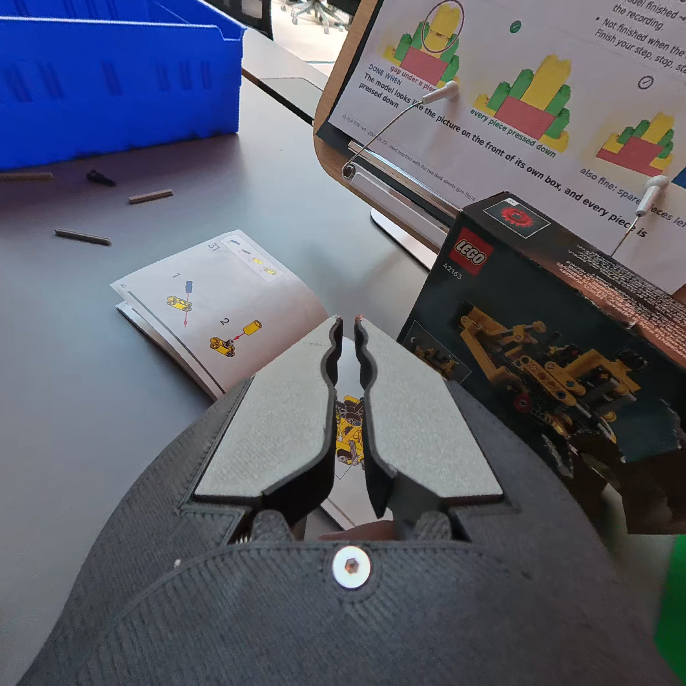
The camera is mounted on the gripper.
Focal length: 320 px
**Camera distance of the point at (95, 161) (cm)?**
33 centimeters

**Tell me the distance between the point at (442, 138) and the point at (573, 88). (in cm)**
8 centimeters

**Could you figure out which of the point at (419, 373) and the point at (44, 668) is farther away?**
the point at (419, 373)

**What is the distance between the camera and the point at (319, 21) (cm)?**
407 centimeters

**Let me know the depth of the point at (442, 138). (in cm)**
24 centimeters

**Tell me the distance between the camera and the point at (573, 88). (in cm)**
20 centimeters

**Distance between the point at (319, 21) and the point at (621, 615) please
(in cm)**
571 centimeters

